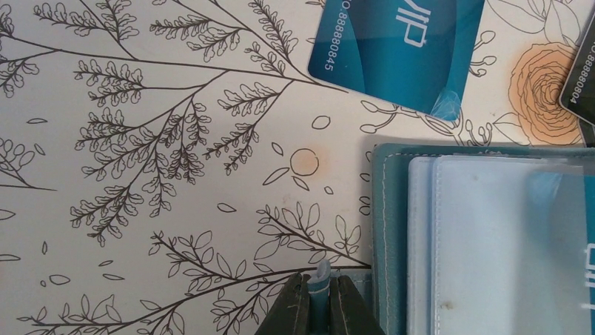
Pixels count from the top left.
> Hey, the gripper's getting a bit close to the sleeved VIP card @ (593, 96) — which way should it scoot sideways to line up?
right
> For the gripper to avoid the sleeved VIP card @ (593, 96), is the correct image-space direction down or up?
down
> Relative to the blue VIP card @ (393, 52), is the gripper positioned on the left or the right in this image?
left
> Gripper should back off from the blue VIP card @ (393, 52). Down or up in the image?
down
